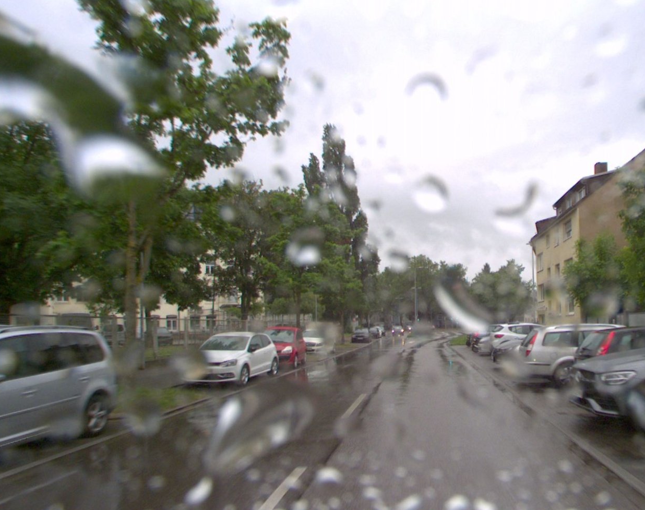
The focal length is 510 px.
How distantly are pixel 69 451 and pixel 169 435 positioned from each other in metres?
6.21

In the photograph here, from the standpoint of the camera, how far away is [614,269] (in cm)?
2668

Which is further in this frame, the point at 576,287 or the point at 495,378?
the point at 576,287

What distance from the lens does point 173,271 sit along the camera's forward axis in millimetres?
33413

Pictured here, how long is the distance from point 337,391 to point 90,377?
5606 millimetres

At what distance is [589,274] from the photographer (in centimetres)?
2708

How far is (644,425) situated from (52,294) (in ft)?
59.3

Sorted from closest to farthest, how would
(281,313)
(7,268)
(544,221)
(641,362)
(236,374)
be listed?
(641,362)
(236,374)
(7,268)
(544,221)
(281,313)

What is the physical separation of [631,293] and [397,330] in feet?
164

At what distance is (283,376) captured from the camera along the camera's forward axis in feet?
62.2

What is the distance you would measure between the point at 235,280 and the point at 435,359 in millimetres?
21176

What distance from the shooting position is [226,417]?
13.5 meters

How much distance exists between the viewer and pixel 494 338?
2043 cm

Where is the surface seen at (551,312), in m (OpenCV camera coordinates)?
(18.24, 4.41, 37.49)

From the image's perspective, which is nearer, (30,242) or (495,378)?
(495,378)

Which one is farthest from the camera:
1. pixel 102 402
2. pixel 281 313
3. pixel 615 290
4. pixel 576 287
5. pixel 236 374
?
pixel 281 313

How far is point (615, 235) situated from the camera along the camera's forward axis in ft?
100.0

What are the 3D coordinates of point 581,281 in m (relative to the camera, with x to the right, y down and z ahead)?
(15.79, 1.51, 28.63)

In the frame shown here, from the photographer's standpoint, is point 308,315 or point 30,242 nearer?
point 30,242

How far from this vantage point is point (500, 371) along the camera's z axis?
14.7m

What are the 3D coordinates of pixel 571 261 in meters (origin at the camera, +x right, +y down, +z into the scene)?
(14.74, 0.30, 28.11)

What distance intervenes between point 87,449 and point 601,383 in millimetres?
7228

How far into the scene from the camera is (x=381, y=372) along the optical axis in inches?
631
